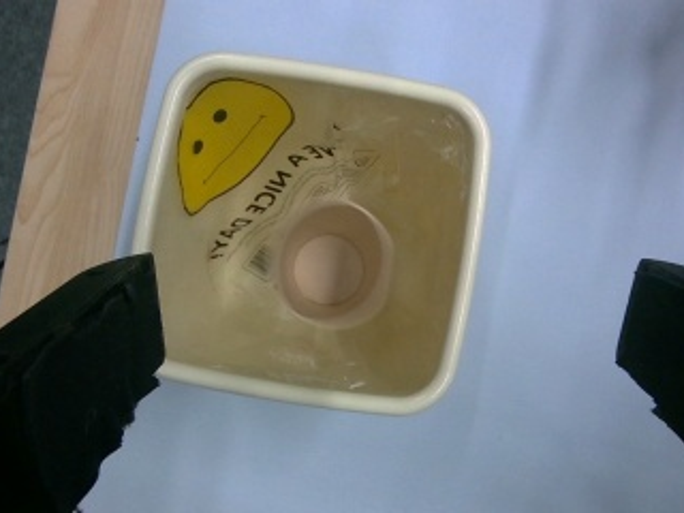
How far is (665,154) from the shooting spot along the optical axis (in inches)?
14.37

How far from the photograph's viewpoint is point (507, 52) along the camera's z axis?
1.205 feet

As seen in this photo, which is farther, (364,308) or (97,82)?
(97,82)

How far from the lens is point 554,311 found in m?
0.362

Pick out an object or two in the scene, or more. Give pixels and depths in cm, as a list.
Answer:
- bin (471, 214): 21.7 cm
- cup (328, 266): 35.4 cm

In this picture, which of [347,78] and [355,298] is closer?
[347,78]

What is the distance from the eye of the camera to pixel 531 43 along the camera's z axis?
367 mm

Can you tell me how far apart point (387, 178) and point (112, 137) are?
23.5cm

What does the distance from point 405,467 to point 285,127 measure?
0.877 ft

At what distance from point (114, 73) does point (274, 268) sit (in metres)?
0.214

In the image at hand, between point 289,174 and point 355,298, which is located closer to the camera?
point 289,174

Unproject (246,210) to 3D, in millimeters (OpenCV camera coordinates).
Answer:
(-63, -31, 311)

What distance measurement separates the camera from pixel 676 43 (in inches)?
14.45

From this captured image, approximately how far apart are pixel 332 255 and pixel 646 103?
279 mm

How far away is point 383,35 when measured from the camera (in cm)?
36.8

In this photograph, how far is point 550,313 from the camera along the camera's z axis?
0.362 m

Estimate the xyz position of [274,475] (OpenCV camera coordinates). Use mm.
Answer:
(-52, 170, 358)

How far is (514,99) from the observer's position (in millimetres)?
366
